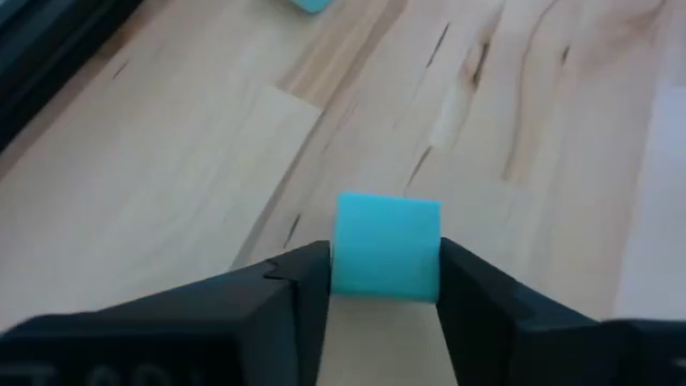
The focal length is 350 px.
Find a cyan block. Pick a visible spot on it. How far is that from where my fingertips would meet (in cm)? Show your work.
Where the fingertips would meet: at (378, 257), depth: about 11.0 cm
Cyan block: at (387, 232), depth: about 9.9 cm
Forward = object depth - fingertip depth = 9.9 - 11.0 = -1.1 cm
Right of the fingertips: about 0.2 cm
Down from the fingertips: about -0.9 cm
Distance = sqrt(forward^2 + right^2 + down^2) = sqrt((-1.1)^2 + 0.2^2 + (-0.9)^2) = 1.4 cm
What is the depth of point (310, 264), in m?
0.083
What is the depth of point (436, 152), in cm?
14.0
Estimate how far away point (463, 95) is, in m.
0.150
